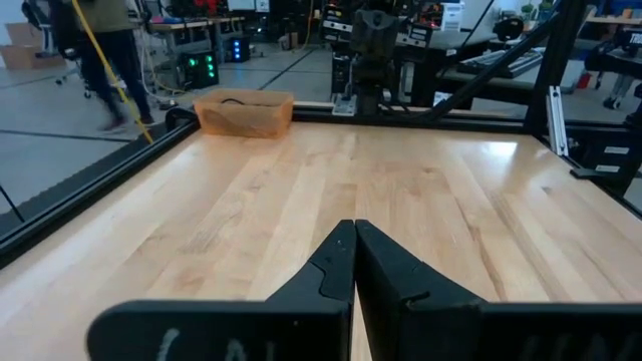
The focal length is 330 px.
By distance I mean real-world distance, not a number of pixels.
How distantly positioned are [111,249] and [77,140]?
309.5 cm

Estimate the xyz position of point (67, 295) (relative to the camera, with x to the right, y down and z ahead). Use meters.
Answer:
(-0.234, 0.102, 0.293)

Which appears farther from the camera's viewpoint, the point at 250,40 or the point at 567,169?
the point at 250,40

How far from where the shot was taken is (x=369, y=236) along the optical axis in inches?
3.70

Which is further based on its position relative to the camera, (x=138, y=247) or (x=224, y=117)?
(x=224, y=117)

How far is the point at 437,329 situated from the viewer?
0.156 feet

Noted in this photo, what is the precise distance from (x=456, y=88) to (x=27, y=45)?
6.58m

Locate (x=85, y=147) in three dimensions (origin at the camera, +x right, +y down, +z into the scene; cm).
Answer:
(-195.7, -29.3, 264.3)

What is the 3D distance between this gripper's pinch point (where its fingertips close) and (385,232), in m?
0.29

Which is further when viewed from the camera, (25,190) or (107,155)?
(107,155)

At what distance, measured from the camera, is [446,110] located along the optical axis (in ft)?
2.31

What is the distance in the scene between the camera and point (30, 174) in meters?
2.23

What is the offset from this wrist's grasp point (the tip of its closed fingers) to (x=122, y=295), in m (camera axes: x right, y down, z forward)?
(-0.195, 0.084, 0.186)

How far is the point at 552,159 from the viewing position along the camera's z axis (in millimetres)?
589

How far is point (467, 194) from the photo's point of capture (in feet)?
1.55

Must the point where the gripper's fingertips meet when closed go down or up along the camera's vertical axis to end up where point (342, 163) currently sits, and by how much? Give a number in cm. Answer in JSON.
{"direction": "up", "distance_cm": 5.2}

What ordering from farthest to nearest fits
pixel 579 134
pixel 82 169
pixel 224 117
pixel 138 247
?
1. pixel 82 169
2. pixel 579 134
3. pixel 224 117
4. pixel 138 247

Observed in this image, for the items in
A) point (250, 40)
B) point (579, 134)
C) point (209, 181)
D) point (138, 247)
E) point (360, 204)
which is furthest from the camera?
point (250, 40)

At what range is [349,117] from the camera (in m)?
0.74

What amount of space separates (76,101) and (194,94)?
1.30 m

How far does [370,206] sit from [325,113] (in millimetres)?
369

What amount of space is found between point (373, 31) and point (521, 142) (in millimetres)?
397

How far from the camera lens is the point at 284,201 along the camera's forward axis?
0.45 m

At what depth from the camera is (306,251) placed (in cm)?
35.5

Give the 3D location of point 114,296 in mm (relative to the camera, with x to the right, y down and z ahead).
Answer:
(-191, 103, 294)

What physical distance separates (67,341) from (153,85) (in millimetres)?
4698

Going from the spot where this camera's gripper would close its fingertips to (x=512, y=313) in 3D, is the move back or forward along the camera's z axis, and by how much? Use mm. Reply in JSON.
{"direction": "back", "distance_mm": 75}
